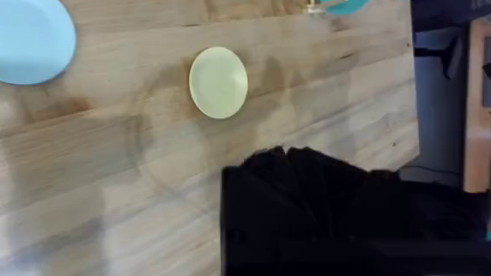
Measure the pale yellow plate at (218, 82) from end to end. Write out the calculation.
Actual size ≈ 11.5 cm
Opposite edges: (218, 46), (218, 118)
Size in the image = 118 - 46 = 72 px
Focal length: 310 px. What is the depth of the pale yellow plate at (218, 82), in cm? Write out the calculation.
Depth = focal length · actual size / size in the image = 310 · 11.5 / 72 = 49.5 cm
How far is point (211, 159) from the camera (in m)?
0.509
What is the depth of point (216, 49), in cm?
49.9
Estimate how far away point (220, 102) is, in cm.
50.9
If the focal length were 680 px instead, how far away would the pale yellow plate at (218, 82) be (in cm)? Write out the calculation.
Depth = focal length · actual size / size in the image = 680 · 11.5 / 72 = 108.6 cm
